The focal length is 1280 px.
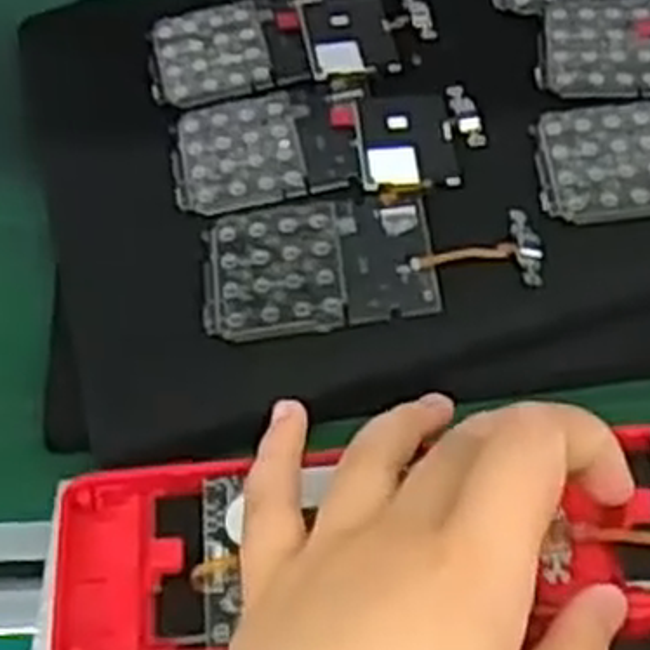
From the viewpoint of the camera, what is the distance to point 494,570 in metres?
0.30

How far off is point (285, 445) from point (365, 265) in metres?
0.11

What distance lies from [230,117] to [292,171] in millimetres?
41

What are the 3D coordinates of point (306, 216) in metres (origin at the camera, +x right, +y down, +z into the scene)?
(-0.007, -0.040, 0.467)

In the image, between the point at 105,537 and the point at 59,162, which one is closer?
the point at 105,537

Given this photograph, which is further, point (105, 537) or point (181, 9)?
point (181, 9)

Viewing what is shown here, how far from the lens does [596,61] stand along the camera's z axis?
50.0 centimetres

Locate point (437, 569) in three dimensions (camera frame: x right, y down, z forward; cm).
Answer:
(2.6, 5.7, 29.6)

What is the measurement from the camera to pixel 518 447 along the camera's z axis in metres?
0.31

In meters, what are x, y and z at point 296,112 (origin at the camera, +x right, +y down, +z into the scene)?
(-0.011, -0.084, 0.506)

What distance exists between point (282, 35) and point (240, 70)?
0.083 ft

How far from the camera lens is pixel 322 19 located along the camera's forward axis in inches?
21.19

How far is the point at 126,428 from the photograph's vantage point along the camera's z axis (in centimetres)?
42.7

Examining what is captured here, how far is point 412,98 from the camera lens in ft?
1.64

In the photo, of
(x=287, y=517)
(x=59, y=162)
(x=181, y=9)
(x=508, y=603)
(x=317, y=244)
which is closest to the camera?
(x=508, y=603)

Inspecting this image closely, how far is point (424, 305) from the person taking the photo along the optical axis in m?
0.44

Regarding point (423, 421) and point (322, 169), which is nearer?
point (423, 421)

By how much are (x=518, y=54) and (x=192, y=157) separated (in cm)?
13.7

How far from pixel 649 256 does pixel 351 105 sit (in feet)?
0.44

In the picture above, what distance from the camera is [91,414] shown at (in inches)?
17.05

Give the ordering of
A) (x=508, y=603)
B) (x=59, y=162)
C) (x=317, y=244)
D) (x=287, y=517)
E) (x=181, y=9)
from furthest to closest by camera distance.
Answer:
(x=181, y=9)
(x=59, y=162)
(x=317, y=244)
(x=287, y=517)
(x=508, y=603)

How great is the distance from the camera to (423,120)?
49.0 centimetres

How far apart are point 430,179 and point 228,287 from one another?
85 mm
